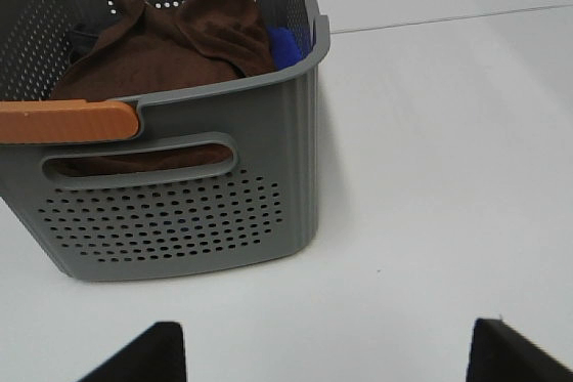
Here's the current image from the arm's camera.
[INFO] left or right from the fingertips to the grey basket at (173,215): left
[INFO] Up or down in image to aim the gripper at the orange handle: up
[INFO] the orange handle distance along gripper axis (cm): 18.6
